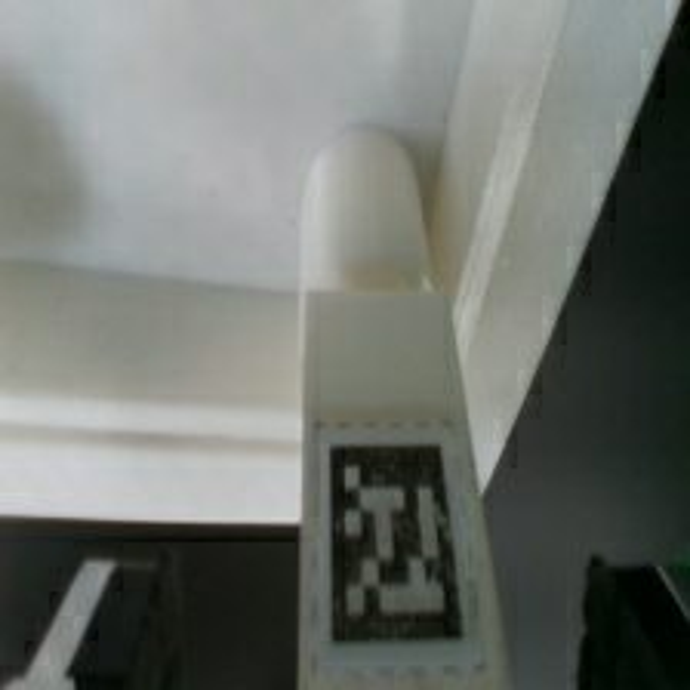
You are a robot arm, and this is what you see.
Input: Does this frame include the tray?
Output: Yep.
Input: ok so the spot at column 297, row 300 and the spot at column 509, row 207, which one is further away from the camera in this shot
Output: The spot at column 297, row 300.
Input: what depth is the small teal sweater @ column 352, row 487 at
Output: No small teal sweater in this image.
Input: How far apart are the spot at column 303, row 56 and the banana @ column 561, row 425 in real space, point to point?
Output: Banana not found.
